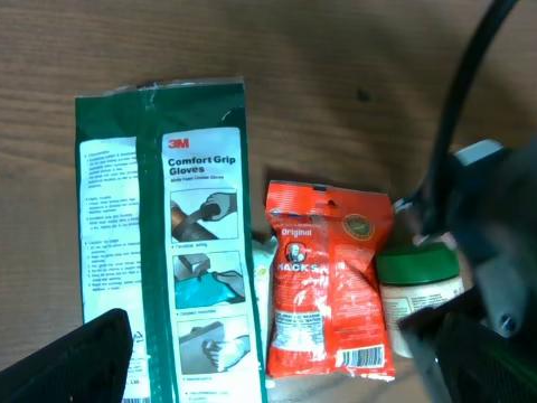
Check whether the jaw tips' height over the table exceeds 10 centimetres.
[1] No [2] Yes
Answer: 2
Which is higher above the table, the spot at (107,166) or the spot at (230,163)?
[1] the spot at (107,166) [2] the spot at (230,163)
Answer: 2
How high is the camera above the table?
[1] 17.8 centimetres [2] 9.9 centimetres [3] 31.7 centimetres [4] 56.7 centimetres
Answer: 3
